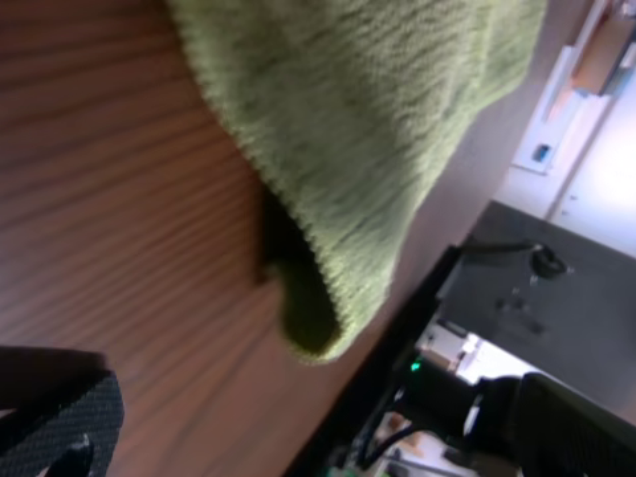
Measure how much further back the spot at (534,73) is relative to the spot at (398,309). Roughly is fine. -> 7cm
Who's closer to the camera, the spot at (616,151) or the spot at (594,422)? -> the spot at (594,422)
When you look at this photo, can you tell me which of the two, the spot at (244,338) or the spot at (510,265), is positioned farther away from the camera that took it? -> the spot at (510,265)
